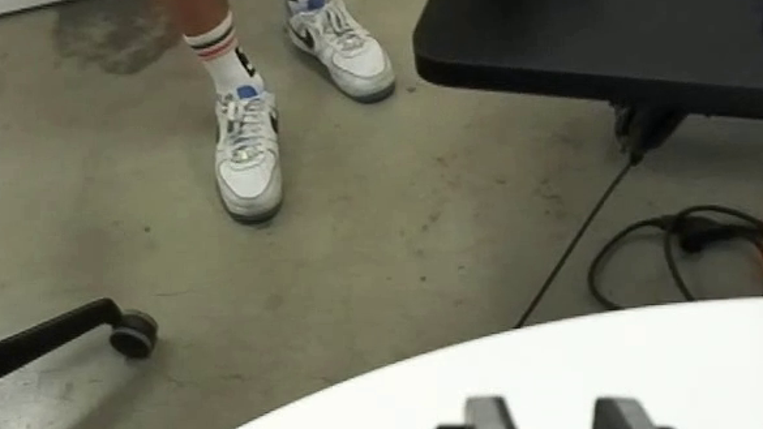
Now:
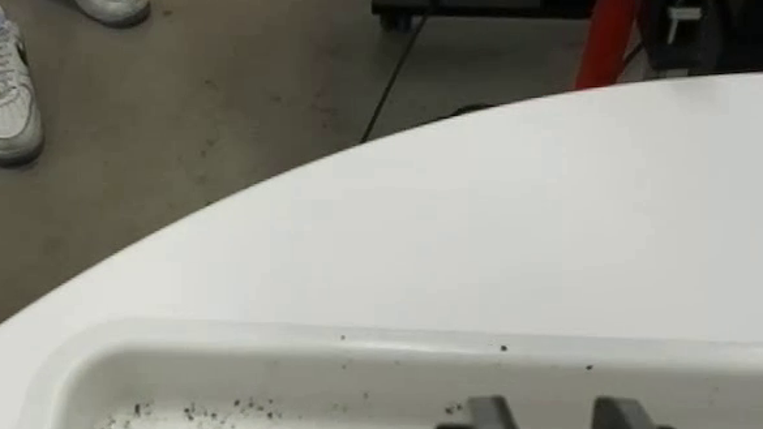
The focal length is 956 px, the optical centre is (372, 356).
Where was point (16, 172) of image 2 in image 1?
[253, 229]
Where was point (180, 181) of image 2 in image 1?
[398, 253]
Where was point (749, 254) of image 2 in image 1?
out of view
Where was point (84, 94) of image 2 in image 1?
[323, 161]
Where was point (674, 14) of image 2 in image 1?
out of view
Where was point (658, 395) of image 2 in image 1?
out of view
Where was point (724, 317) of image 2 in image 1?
out of view
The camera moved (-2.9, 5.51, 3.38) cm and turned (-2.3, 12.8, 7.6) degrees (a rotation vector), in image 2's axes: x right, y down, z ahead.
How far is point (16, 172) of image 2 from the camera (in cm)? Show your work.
Match in image 1: (253, 229)
Lens distortion: small
With the camera's turn undone = (253, 229) rotated by (2.3, -12.8, -7.6) degrees = (5, 214)
Shift in y = 214 - 172 = 42 px
Pixels from centre = 214 - 356 = -142 px
Depth = (focal length * move down - pixels from centre * move ahead) / shift = (956 * 5.51 - (-142) * 3.38) / 42 = (5267.56 - (-479.96)) / 42 = 5747.52 / 42 = 136.8 cm
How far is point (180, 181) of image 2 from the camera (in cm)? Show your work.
Match in image 1: (398, 253)
Lens distortion: small
With the camera's turn undone = (398, 253) rotated by (2.3, -12.8, -7.6) degrees = (165, 223)
Shift in y = 223 - 181 = 42 px
Pixels from centre = 223 - 356 = -133 px
Depth = (focal length * move down - pixels from centre * move ahead) / shift = (956 * 5.51 - (-133) * 3.38) / 42 = (5267.56 - (-449.54)) / 42 = 5717.1 / 42 = 136.1 cm
